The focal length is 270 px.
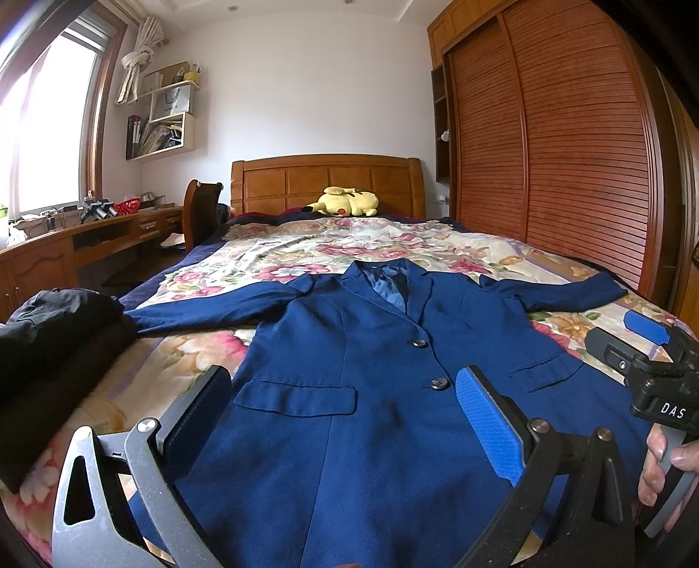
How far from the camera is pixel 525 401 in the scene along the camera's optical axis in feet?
0.722

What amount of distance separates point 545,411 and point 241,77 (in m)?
2.460

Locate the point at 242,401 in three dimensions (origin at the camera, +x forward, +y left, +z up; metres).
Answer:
(0.253, 0.105, -0.113)

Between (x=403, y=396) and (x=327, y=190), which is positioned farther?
(x=327, y=190)

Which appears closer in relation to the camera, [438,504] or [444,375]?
[438,504]

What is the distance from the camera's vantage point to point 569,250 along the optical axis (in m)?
0.776

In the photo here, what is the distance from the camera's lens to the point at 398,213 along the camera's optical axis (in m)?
1.918

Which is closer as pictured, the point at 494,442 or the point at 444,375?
the point at 494,442

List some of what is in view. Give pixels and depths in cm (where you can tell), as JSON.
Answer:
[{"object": "wooden headboard", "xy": [323, 179], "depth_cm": 181.3}, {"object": "floral bedspread", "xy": [350, 249]}, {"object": "navy blue suit jacket", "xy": [350, 372], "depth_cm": 30.6}, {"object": "yellow plush toy", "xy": [345, 203], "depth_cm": 166.0}, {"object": "wooden wardrobe", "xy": [568, 153]}, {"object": "desk", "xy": [88, 245]}]

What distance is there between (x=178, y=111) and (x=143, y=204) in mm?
756

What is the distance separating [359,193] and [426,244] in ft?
2.566

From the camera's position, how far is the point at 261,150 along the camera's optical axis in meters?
1.759

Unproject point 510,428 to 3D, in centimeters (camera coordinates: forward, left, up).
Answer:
(6.3, -5.1, -4.1)

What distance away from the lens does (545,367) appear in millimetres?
269

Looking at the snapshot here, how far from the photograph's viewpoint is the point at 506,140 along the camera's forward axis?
3.382 ft

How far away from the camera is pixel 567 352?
29.2 centimetres

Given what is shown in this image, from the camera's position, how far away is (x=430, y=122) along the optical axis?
1819mm

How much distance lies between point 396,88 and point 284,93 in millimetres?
893
